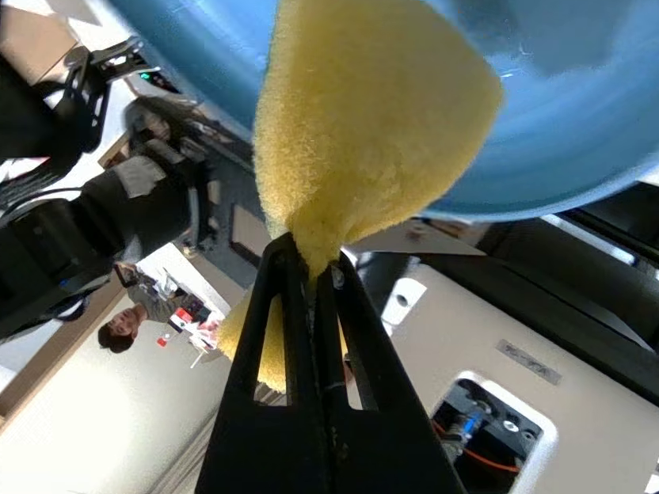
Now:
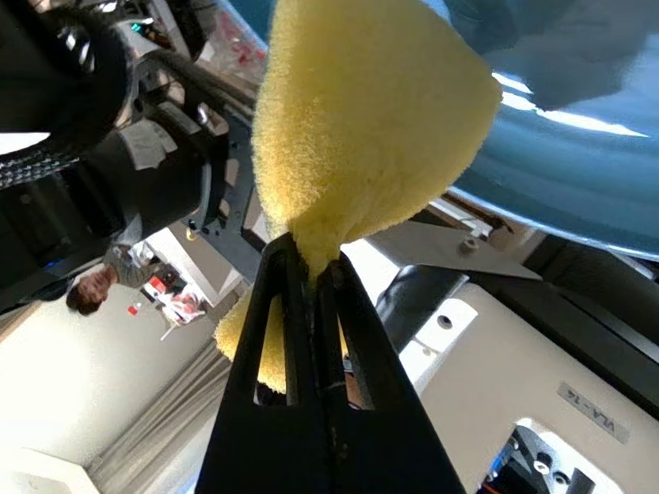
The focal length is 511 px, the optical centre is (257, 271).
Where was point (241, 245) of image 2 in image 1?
[234, 258]
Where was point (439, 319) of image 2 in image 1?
[396, 298]
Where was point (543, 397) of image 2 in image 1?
[484, 353]
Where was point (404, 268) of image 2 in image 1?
[362, 256]
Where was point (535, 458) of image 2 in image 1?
[506, 419]
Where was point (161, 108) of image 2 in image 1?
[149, 144]
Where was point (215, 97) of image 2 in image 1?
[193, 130]
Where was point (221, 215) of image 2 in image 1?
[212, 231]
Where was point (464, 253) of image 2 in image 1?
[413, 238]
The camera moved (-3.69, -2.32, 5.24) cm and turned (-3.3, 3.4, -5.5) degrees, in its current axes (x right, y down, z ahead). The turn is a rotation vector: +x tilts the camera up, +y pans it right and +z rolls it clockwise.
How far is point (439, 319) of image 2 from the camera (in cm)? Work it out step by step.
Same point in image 1: (396, 298)
Lens distortion: small
Corrected for the turn = (396, 298) rotated by (3.3, -3.4, 5.5) degrees = (362, 280)
Disparity in x = 362 - 439 = -77 px
Pixels from centre = 362 - 257 = 105 px
Depth = (focal length · move right - pixels from centre · move ahead) / disparity = (511 · (-3.69) - 105 · 5.24) / (-77) = (-1885.59 - 550.2) / (-77) = -2435.79 / (-77) = 31.6 cm
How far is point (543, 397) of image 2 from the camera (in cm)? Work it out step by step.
Same point in image 1: (484, 353)
Lens distortion: small
Corrected for the turn = (484, 353) rotated by (3.3, -3.4, 5.5) degrees = (440, 341)
Disparity in x = 440 - 543 = -103 px
Pixels from centre = 440 - 257 = 183 px
Depth = (focal length · move right - pixels from centre · move ahead) / disparity = (511 · (-3.69) - 183 · 5.24) / (-103) = (-1885.59 - 958.92) / (-103) = -2844.51 / (-103) = 27.6 cm
